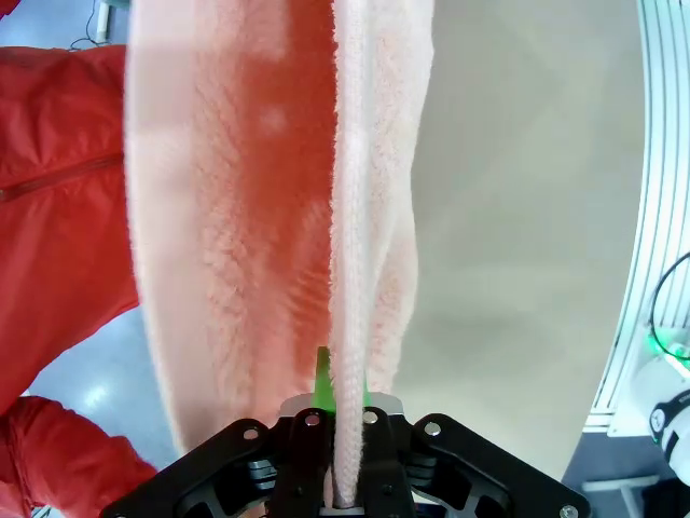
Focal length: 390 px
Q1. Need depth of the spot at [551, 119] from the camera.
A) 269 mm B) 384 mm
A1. B)

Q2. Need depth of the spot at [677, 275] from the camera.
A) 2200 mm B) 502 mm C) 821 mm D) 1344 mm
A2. B)

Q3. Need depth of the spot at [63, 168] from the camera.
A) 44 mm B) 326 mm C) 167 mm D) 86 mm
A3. B)

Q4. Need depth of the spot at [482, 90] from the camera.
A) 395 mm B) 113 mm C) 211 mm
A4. A)

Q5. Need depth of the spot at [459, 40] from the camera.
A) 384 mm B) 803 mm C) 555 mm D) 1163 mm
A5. A)

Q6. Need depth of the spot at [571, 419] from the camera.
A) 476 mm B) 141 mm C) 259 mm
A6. A)

